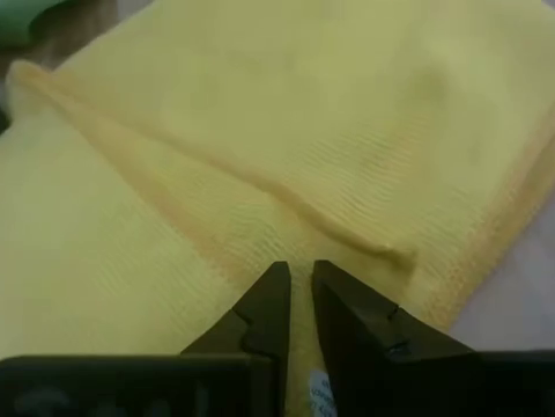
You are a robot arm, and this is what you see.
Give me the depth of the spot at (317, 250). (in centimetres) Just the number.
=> 10.8
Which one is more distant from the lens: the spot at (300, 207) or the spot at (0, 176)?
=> spot at (0, 176)
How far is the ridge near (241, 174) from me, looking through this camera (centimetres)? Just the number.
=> 12.3
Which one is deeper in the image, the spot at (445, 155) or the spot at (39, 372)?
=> spot at (445, 155)
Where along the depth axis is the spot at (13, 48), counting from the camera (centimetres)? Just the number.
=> 17.2
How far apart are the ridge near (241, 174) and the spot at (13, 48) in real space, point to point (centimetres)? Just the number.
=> 14.0
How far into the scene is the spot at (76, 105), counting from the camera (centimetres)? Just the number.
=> 14.6
